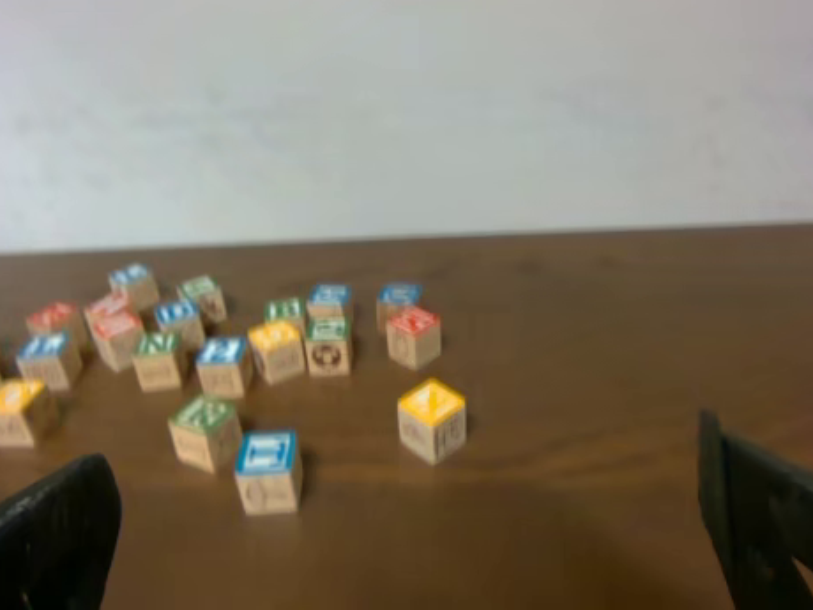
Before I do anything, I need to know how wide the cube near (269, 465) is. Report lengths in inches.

1.3 inches

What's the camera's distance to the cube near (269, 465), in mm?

305 millimetres

